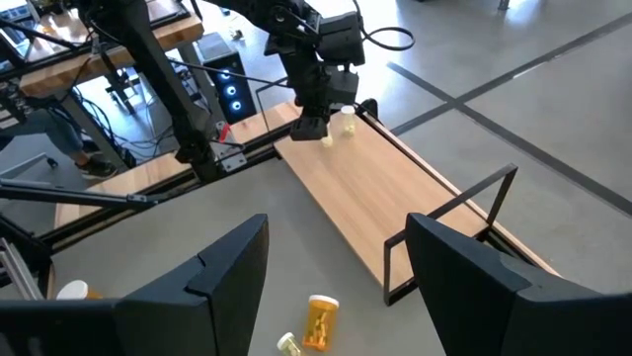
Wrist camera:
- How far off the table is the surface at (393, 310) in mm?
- Around 0 millimeters
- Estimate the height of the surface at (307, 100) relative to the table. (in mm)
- Around 191 millimeters
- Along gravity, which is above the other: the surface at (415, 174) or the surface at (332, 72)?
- The surface at (332, 72)
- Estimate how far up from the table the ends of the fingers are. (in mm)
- Around 406 millimeters
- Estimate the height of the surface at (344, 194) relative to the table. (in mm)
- Around 44 millimeters
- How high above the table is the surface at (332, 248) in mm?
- Around 0 millimeters
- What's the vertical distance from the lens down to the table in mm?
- Around 499 millimeters
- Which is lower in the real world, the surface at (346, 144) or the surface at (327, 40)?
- The surface at (346, 144)
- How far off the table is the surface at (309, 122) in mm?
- Around 170 millimeters
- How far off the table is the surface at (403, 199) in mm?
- Around 45 millimeters
